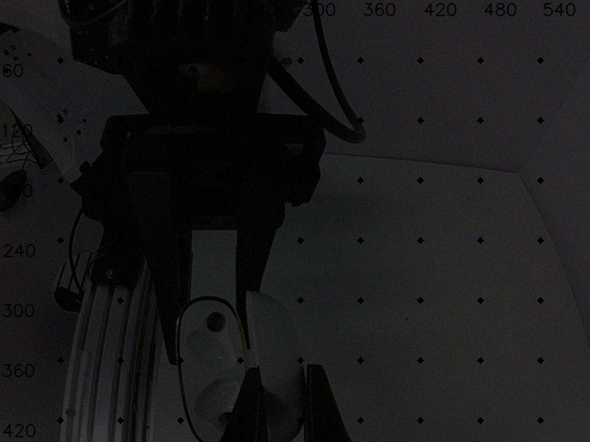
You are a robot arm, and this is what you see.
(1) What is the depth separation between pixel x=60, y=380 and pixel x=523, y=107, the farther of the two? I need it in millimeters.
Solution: About 168 mm
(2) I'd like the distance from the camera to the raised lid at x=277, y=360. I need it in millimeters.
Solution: About 90 mm
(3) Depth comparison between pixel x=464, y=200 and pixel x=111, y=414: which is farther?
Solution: Pixel x=464, y=200
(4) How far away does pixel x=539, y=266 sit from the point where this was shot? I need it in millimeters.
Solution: About 464 mm
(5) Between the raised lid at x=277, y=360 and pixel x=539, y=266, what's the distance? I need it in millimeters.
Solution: About 607 mm
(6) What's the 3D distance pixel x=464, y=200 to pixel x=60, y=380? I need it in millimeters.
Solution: About 721 mm
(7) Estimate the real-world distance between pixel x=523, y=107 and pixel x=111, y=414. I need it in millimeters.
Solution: About 827 mm
